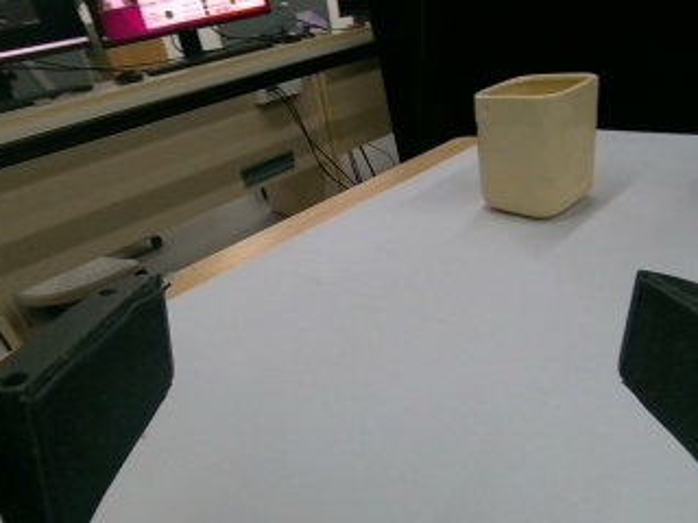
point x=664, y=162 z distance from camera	48.2 cm
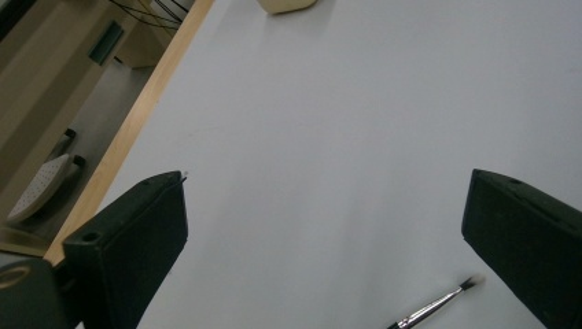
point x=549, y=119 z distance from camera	18.7 cm
